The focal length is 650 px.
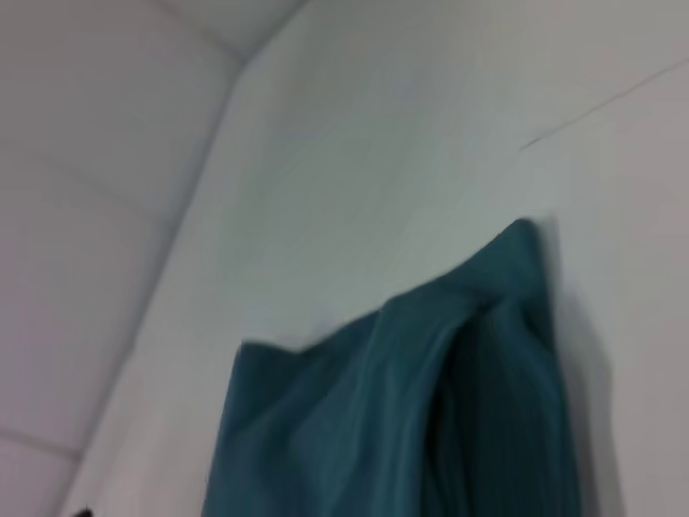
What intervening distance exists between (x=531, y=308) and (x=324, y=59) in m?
0.607

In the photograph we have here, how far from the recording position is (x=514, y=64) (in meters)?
0.481

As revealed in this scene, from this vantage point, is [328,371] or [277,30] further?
[277,30]

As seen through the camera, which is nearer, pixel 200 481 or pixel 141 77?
pixel 200 481

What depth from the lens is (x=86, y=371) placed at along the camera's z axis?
0.898m

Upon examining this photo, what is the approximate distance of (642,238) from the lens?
0.316 meters

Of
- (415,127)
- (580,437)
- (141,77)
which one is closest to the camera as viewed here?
(580,437)

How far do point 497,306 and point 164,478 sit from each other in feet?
1.397

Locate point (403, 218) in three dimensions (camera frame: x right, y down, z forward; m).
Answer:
(0.040, -0.033, 0.502)

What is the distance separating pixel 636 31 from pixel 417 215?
0.185 metres

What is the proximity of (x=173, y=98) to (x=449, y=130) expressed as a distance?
719mm

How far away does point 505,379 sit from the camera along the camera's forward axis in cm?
30.6

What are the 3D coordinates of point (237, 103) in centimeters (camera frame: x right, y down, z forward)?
(-19.5, -27.1, 112.5)

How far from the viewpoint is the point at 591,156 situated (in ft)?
1.213

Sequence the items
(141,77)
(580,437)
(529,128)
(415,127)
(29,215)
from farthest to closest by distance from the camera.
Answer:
1. (141,77)
2. (29,215)
3. (415,127)
4. (529,128)
5. (580,437)

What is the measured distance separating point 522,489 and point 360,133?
43.8 centimetres

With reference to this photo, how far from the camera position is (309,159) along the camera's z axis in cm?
72.5

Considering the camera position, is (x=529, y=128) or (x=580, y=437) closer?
(x=580, y=437)

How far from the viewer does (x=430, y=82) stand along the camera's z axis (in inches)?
22.76

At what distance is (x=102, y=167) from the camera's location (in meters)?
0.991

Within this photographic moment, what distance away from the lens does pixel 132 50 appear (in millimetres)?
1075

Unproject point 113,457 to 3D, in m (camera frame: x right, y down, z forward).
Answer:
(-0.276, 0.228, 0.768)

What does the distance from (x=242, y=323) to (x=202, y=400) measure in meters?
0.083
